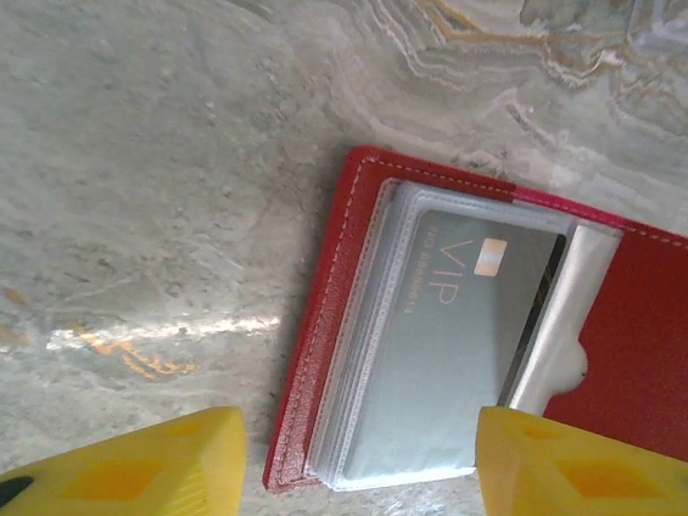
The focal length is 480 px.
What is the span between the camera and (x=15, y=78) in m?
0.092

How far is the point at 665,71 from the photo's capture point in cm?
15.4

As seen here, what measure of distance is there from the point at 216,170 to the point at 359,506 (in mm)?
131

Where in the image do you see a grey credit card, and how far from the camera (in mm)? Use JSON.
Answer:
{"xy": [458, 340], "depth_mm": 141}

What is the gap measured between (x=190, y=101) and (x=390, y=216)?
0.054 meters

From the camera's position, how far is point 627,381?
160mm

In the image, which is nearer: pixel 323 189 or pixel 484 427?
pixel 484 427

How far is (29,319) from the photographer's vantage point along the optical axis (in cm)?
10.8

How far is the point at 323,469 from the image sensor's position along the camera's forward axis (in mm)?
144

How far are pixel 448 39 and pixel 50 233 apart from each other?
0.105 m

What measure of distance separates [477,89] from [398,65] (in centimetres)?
2.6

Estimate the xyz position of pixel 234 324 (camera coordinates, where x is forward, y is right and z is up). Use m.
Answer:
(0.128, -0.029, -0.018)

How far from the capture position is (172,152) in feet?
0.351

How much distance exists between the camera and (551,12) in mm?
130

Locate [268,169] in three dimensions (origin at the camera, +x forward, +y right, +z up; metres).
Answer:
(0.117, -0.018, 0.022)

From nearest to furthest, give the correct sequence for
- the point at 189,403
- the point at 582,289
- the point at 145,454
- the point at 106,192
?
the point at 145,454 < the point at 106,192 < the point at 189,403 < the point at 582,289

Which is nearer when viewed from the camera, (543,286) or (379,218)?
(379,218)

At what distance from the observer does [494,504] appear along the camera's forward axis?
0.269 feet
